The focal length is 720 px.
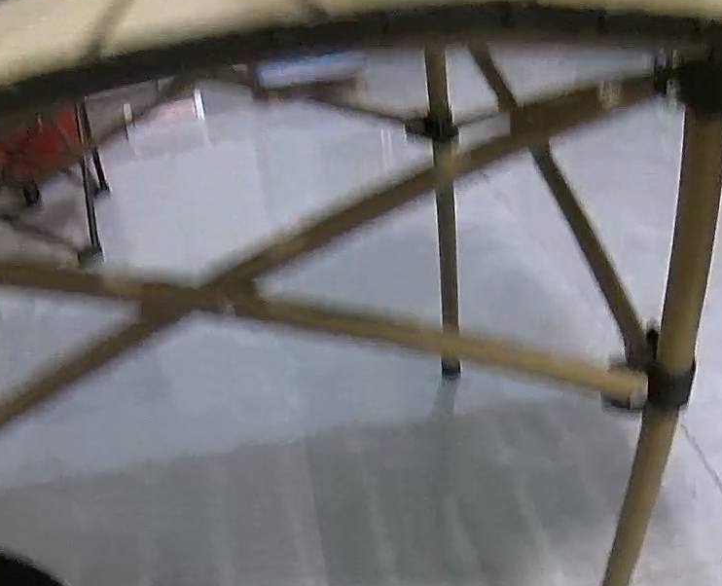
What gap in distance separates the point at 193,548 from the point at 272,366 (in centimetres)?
29.0

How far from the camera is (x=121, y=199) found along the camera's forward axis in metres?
1.434

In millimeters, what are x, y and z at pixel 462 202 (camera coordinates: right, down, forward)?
(180, -164, 1280)

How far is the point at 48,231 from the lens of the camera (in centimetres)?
134.0

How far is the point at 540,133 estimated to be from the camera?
278 mm

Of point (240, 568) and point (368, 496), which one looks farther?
point (368, 496)

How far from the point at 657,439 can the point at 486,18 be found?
0.254 metres

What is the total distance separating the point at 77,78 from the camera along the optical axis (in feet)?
0.555

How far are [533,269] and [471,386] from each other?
30.8 centimetres

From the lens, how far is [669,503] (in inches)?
26.22

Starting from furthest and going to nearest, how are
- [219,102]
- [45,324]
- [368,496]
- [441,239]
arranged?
[219,102]
[45,324]
[441,239]
[368,496]

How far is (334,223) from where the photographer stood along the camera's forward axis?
0.926 ft

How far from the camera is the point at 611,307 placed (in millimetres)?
376

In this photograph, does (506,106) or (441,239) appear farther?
(441,239)

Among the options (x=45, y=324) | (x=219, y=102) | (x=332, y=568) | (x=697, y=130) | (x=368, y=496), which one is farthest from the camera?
(x=219, y=102)

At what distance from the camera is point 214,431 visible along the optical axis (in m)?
0.794

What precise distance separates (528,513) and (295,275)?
544 millimetres

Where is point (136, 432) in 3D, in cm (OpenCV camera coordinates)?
(-26.1, 15.7, 80.2)

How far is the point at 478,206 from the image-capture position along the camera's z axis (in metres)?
1.264

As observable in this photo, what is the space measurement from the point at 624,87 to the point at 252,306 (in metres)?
0.174

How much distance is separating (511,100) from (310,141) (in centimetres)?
118.3

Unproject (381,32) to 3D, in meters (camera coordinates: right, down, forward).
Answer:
(0.007, -0.069, 0.182)

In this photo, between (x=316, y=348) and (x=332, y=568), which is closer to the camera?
(x=332, y=568)
